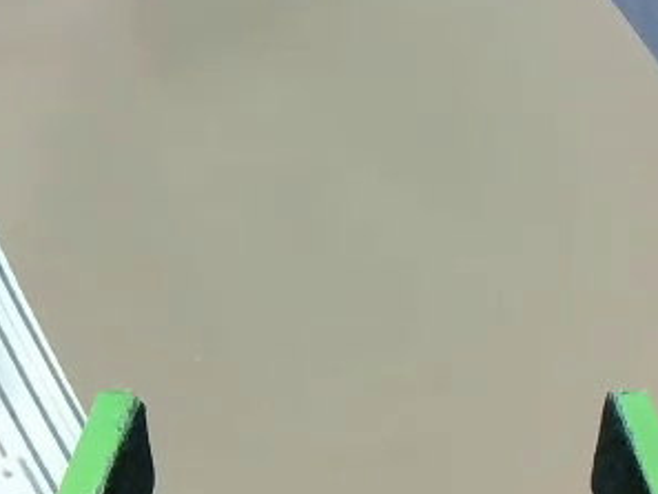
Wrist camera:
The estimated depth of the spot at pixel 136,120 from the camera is 68.1 cm.
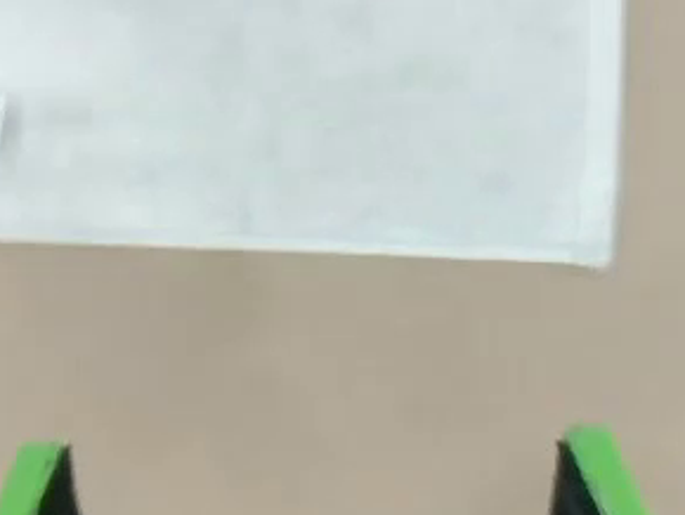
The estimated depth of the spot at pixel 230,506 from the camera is 42.0 cm.
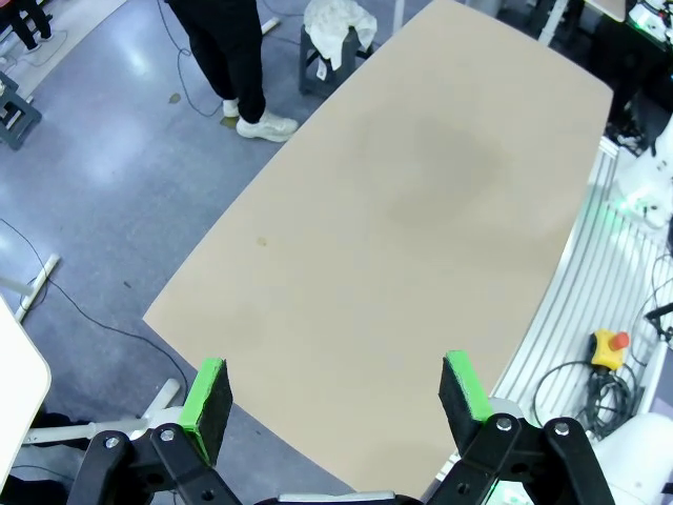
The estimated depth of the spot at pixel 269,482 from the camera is 134.8 cm.
